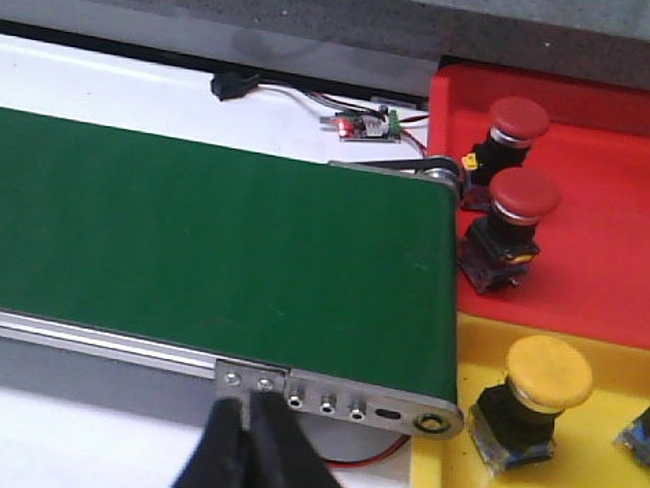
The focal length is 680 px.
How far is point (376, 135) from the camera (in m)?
0.536
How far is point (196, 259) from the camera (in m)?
0.352
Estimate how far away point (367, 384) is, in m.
0.307
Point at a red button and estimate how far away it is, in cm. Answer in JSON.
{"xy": [516, 115], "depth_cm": 42.8}
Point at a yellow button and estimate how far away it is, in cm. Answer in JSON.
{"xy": [549, 372], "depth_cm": 30.6}
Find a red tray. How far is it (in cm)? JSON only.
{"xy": [609, 279], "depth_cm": 44.2}
